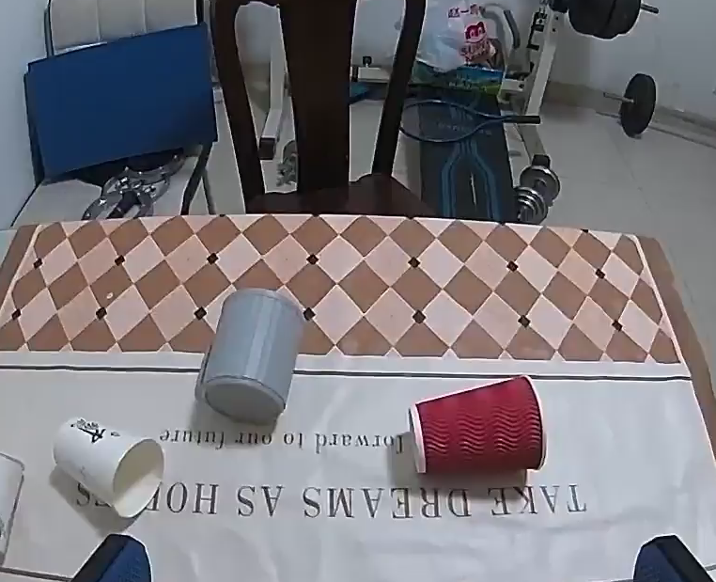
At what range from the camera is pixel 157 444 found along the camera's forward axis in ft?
1.563

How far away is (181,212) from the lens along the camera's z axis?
1196 mm

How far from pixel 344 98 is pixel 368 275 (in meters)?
0.619

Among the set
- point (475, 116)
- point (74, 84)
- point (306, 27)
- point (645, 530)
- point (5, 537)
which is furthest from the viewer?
point (475, 116)

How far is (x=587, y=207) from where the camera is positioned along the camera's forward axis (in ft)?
6.428

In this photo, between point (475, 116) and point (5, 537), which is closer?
point (5, 537)

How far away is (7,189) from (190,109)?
46.4 cm

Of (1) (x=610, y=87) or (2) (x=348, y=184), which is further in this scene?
(1) (x=610, y=87)

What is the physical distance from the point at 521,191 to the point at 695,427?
136.4 cm

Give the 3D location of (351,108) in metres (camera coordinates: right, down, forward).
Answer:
(-0.030, -0.736, 2.257)

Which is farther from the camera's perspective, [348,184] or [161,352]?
[348,184]

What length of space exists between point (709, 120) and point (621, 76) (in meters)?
0.554

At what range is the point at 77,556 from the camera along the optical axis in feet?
1.432

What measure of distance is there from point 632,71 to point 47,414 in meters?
2.644

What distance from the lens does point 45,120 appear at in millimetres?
1195

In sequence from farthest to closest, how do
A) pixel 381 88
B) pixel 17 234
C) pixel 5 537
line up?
pixel 381 88 > pixel 17 234 > pixel 5 537

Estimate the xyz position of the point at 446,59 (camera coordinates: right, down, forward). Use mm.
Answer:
(299, -825, 1921)

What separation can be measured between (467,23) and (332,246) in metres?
1.520

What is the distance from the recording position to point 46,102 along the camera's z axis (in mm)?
1178

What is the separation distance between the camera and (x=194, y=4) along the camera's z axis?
1.210 metres

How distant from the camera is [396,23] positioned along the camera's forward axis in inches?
83.96

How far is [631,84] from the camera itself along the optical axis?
2.300 m

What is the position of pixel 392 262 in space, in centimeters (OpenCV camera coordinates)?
(4.0, -3.3, 68.5)
